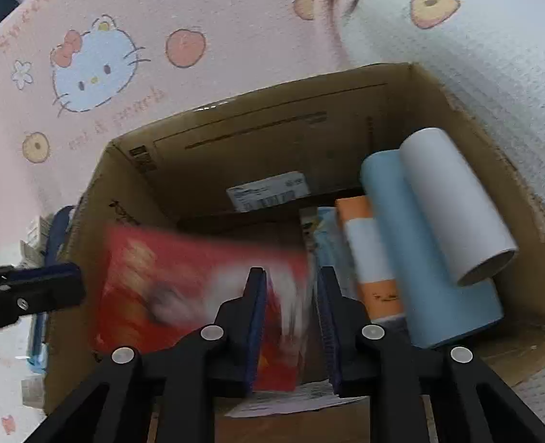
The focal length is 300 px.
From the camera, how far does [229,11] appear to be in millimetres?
345

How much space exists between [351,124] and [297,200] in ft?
0.322

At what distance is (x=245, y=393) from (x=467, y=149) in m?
0.175

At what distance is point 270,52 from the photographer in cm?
38.2

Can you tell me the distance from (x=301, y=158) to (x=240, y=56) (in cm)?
23.9

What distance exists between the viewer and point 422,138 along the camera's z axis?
0.528 feet

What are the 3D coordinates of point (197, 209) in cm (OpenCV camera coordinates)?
(-8.1, -1.2, 31.1)

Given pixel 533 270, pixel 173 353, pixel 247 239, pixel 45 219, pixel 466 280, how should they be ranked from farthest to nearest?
pixel 45 219 > pixel 247 239 > pixel 466 280 > pixel 533 270 > pixel 173 353

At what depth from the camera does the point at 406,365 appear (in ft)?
0.212

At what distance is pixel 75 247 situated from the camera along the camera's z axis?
0.181 m

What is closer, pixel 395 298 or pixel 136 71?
pixel 395 298

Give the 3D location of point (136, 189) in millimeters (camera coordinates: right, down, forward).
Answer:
(-133, -29, 265)

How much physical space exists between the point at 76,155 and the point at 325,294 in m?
0.551

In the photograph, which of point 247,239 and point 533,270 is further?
point 247,239

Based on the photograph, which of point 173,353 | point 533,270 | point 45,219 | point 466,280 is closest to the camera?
point 173,353

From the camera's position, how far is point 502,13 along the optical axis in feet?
0.387

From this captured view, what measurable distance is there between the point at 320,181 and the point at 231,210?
9.7 cm

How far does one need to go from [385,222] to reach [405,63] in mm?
129

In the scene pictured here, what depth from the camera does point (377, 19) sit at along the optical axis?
0.744 feet

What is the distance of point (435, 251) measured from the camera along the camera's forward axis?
15.6cm

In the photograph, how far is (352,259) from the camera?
0.684ft

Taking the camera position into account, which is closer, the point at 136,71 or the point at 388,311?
the point at 388,311

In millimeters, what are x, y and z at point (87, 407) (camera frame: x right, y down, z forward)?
(-45, 46, 50)
